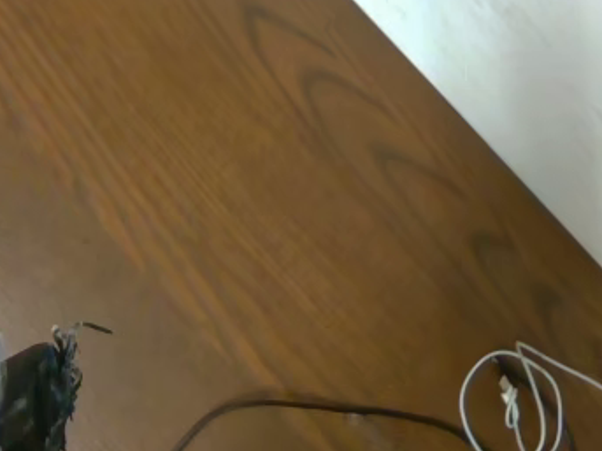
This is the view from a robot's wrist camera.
[request] If I'm looking through this camera, how far away is pixel (x=308, y=28) (centimetres)?
[reply] ~59.3 cm
[request] Tell me the distance between pixel (x=402, y=325) and pixel (x=157, y=174). Measure in centimetres.
[reply] ~26.8 cm
[request] does pixel (x=402, y=325) sit further than 30 cm away from the lens
Reply YES or NO.
[reply] YES
[request] Give an estimate of the distance between pixel (x=308, y=28) and pixel (x=339, y=246). Measure in centimetres.
[reply] ~23.4 cm
[request] Is pixel (x=14, y=439) in front of pixel (x=339, y=246), as seen from the camera? Reply YES or NO.
[reply] YES
[request] Report the point-to-point distance between pixel (x=14, y=439) and pixel (x=497, y=144). Measure in centimetres.
[reply] ~58.8 cm
[request] For this photo, is pixel (x=157, y=174) or pixel (x=497, y=144) closer to the camera?
[reply] pixel (x=157, y=174)
